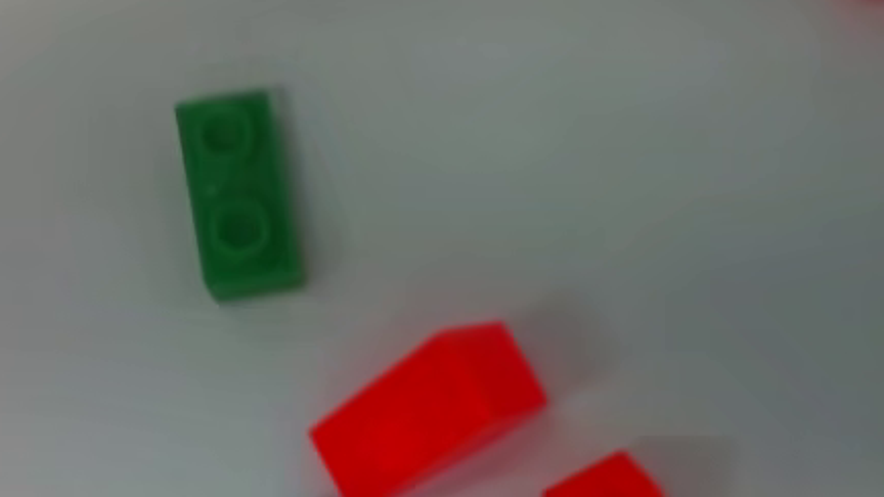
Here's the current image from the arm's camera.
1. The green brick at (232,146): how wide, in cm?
1.6 cm
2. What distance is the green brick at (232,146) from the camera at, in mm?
205 mm
